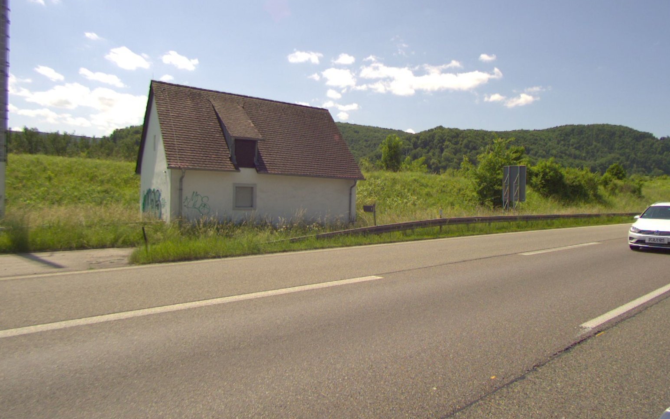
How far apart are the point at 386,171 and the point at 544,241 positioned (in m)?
23.3

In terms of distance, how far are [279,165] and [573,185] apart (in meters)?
32.2

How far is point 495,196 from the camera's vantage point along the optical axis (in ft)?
102

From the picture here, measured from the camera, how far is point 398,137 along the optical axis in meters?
44.0

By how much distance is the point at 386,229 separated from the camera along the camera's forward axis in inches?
648

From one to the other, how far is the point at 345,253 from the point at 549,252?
5.92m

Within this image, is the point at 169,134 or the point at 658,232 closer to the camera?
the point at 658,232

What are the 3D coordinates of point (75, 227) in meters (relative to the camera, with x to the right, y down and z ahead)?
(-8.87, 0.58, 14.68)

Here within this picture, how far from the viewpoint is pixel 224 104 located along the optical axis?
22.0 metres

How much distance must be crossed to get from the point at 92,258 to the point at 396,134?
3539 centimetres

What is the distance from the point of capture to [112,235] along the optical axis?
50.4 feet

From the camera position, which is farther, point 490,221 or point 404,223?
point 490,221

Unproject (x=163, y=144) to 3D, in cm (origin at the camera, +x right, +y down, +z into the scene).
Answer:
(-739, -272, 1843)

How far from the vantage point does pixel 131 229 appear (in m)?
16.3

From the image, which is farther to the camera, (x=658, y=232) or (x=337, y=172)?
(x=337, y=172)

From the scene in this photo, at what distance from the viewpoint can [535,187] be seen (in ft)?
129

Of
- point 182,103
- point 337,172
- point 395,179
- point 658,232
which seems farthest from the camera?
point 395,179

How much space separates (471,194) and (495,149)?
385 cm

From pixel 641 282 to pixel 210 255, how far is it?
961cm

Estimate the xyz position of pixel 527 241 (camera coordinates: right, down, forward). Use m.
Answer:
(7.01, 1.13, 15.72)

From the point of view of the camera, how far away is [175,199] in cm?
1852

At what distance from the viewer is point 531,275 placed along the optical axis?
8.69m

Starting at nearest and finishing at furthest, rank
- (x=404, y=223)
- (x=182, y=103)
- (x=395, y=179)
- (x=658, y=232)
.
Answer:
(x=658, y=232) < (x=404, y=223) < (x=182, y=103) < (x=395, y=179)
